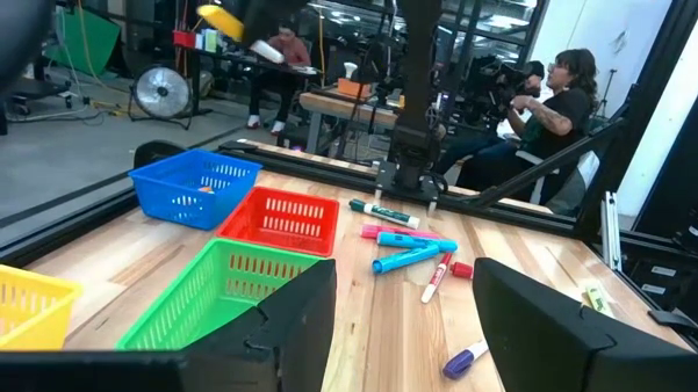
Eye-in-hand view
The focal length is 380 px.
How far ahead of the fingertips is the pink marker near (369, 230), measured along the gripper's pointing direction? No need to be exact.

Around 42 cm forward.

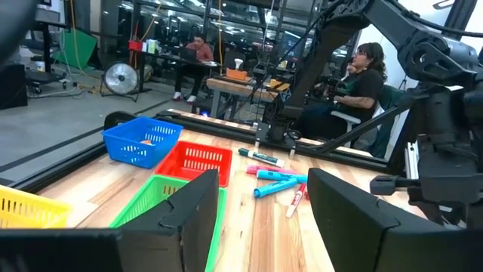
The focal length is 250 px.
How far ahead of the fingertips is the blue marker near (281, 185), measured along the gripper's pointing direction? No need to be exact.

Around 34 cm forward.

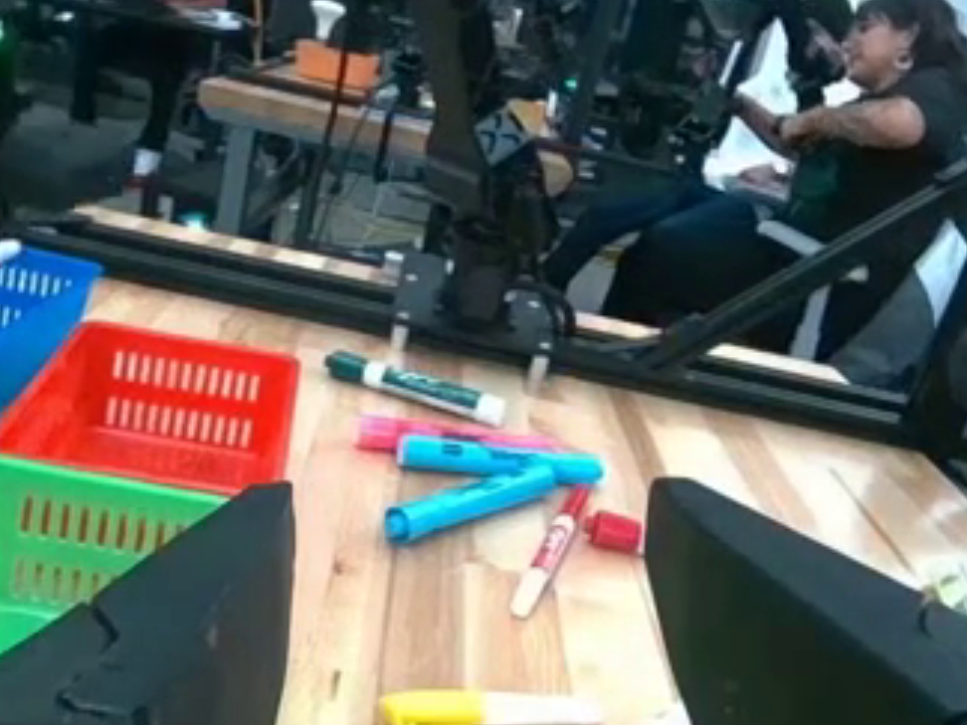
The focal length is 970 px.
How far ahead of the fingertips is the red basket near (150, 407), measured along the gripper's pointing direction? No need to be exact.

Around 37 cm forward.

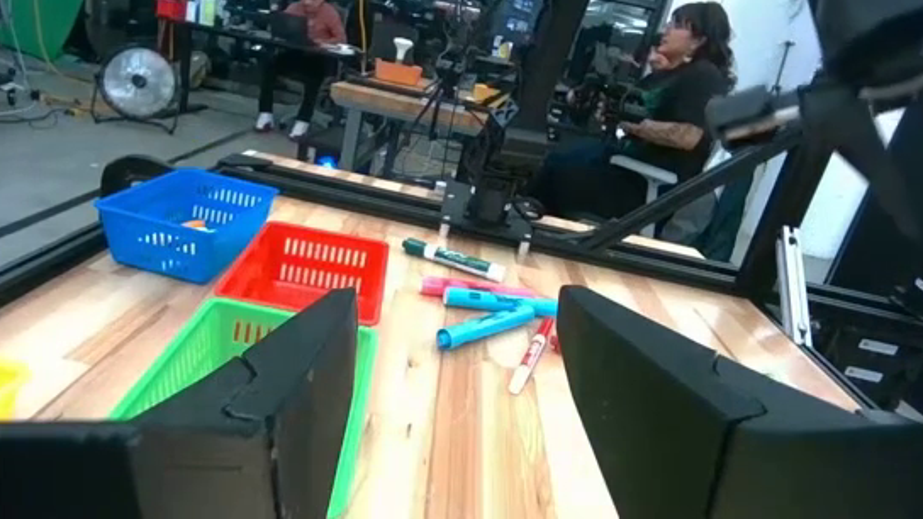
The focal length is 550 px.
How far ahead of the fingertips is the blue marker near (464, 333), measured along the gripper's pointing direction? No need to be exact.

Around 31 cm forward.

